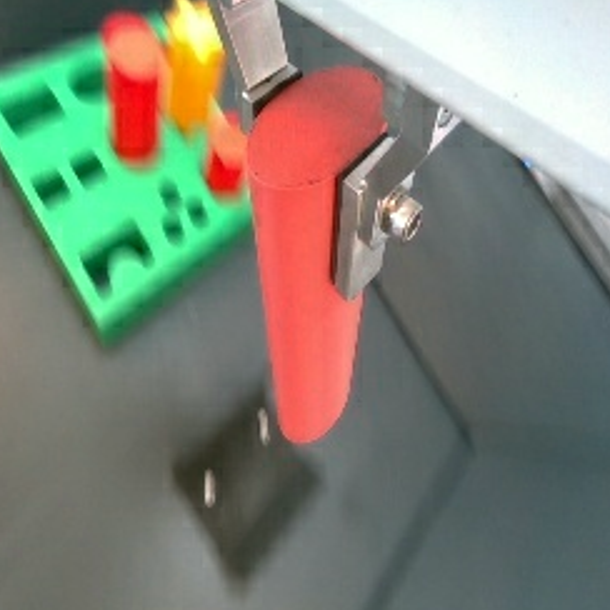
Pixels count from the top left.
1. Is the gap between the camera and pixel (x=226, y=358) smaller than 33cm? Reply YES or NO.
NO
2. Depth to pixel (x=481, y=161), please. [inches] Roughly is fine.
20in from the camera.
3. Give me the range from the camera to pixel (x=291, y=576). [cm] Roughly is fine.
Somewhere near 41cm.
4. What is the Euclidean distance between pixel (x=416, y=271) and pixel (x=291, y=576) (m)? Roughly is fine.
0.33m
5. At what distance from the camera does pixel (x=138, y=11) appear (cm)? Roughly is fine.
It's roughly 53cm from the lens.
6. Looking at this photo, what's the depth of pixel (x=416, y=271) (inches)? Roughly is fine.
Maybe 21in.
